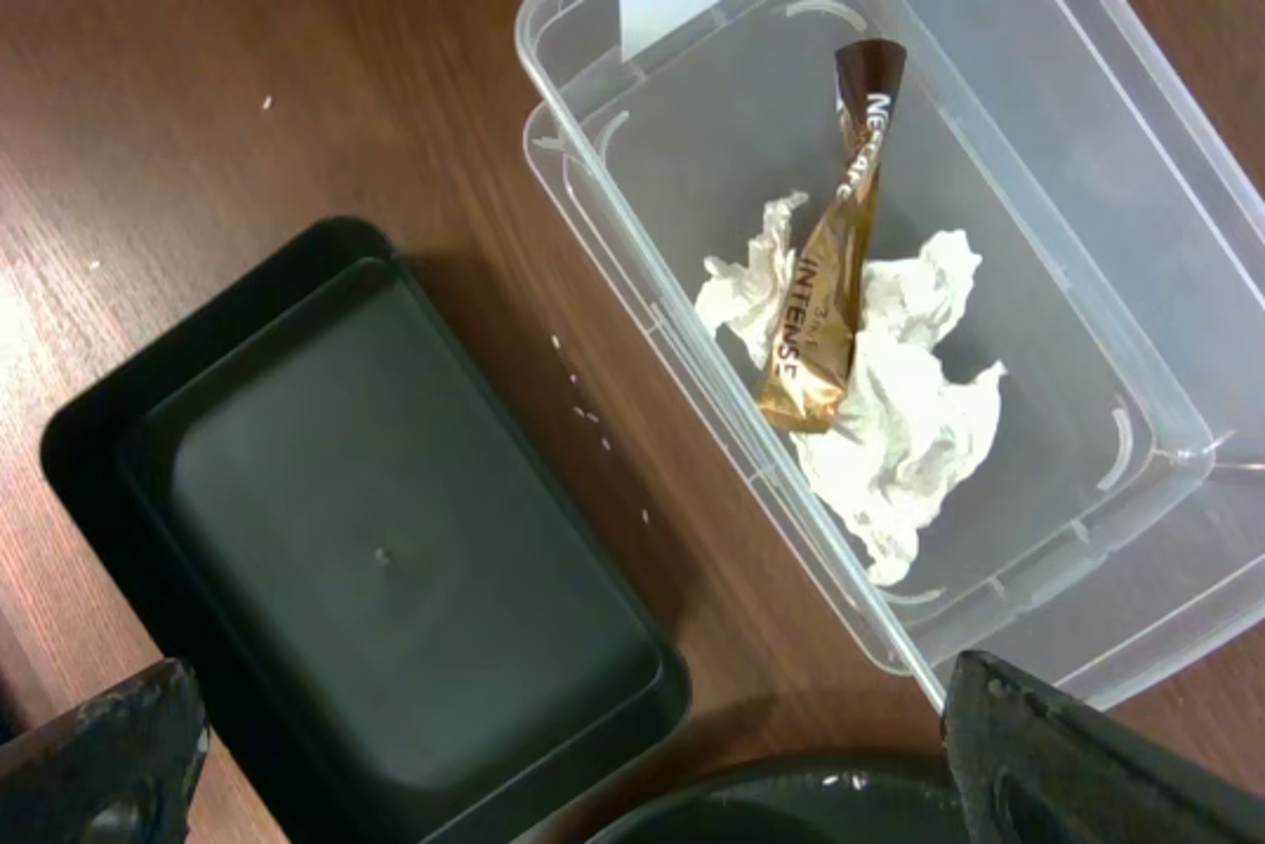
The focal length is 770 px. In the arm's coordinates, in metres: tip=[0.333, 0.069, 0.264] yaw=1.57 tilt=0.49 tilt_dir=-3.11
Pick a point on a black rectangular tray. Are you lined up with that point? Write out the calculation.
Black rectangular tray: at (314, 498)
Going straight down, the gripper lands at: (589, 517)
Error right in the picture ≈ -0.134 m
Error up in the picture ≈ 0.008 m
Picture right, in the arm's axes = (cos(yaw), sin(yaw)) = (cos(1.57), sin(1.57)) = (0.001, 1.000)
Picture up, in the arm's axes = (-sin(yaw), cos(yaw)) = (-1.000, 0.001)
Move = error right × picture right + error up × picture up = -0.134 × (0.001, 1.000) + 0.008 × (-1.000, 0.001) = (-0.008, -0.134) m
Target = tip + move = (0.333, 0.069) + (-0.008, -0.134) = (0.325, -0.065) m
Length of the move = √((-0.008)² + (-0.134)²) = 0.134 m
Lined up (within 0.02 m)? 0.134 ≥ 0.02, so no
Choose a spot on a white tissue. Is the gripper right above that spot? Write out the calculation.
White tissue: at (905, 446)
Going straight down, the gripper lands at: (589, 517)
Error right in the picture ≈ 0.141 m
Error up in the picture ≈ 0.034 m
Picture right, in the arm's axes = (cos(yaw), sin(yaw)) = (cos(1.57), sin(1.57)) = (0.001, 1.000)
Picture up, in the arm's axes = (-sin(yaw), cos(yaw)) = (-1.000, 0.001)
Move = error right × picture right + error up × picture up = 0.141 × (0.001, 1.000) + 0.034 × (-1.000, 0.001) = (-0.034, 0.141) m
Target = tip + move = (0.333, 0.069) + (-0.034, 0.141) = (0.299, 0.210) m
Length of the move = √((-0.034)² + 0.141²) = 0.145 m
Lined up (within 0.02 m)? 0.145 ≥ 0.02, so no
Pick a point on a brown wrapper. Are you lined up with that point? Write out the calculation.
Brown wrapper: at (806, 376)
Going straight down, the gripper lands at: (589, 517)
Error right in the picture ≈ 0.094 m
Error up in the picture ≈ 0.065 m
Picture right, in the arm's axes = (cos(yaw), sin(yaw)) = (cos(1.57), sin(1.57)) = (0.001, 1.000)
Picture up, in the arm's axes = (-sin(yaw), cos(yaw)) = (-1.000, 0.001)
Move = error right × picture right + error up × picture up = 0.094 × (0.001, 1.000) + 0.065 × (-1.000, 0.001) = (-0.065, 0.094) m
Target = tip + move = (0.333, 0.069) + (-0.065, 0.094) = (0.268, 0.163) m
Length of the move = √((-0.065)² + 0.094²) = 0.114 m
Lined up (within 0.02 m)? 0.114 ≥ 0.02, so no
